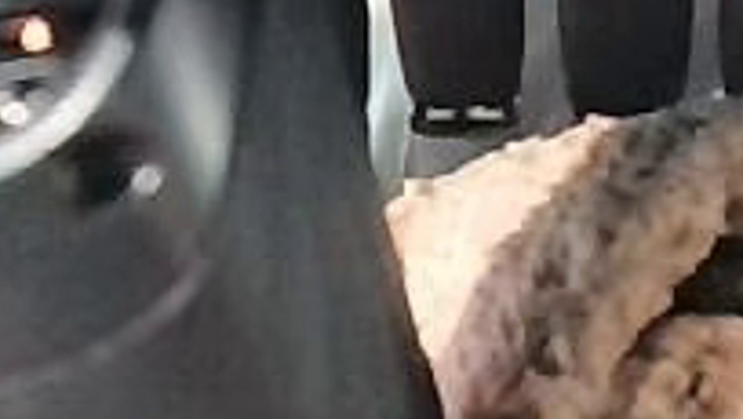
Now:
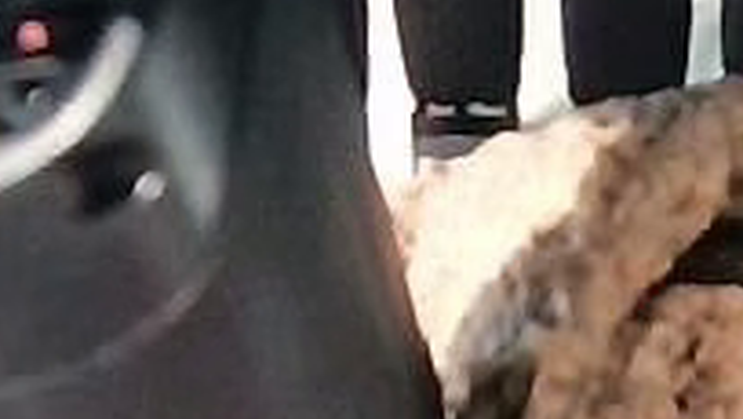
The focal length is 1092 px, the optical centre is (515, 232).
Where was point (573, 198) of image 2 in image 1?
moved
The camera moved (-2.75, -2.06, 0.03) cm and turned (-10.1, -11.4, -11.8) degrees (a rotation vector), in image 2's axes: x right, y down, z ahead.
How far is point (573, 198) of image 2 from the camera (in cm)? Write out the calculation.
In image 1: it moved, so can't triangulate
Depth ≈ 7.8 cm
